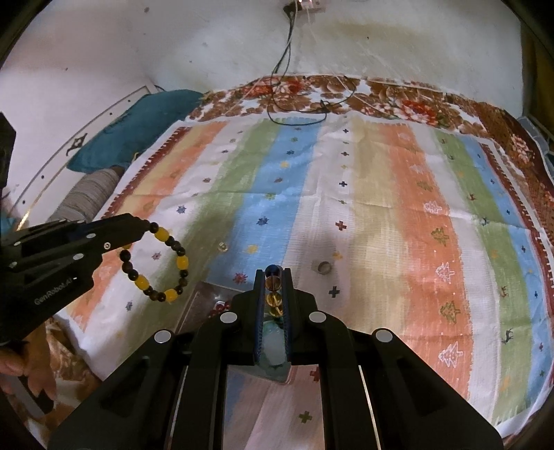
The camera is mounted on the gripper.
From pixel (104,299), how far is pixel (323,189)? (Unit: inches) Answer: ~19.7 inches
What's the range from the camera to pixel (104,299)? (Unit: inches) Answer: Depth: 12.1 inches.
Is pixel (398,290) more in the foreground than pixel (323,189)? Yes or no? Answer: yes
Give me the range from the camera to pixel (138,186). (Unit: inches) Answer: 22.0 inches or so.
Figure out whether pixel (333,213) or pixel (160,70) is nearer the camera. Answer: Pixel (333,213) sits closer.
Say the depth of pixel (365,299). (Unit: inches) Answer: Looks like 10.2 inches.
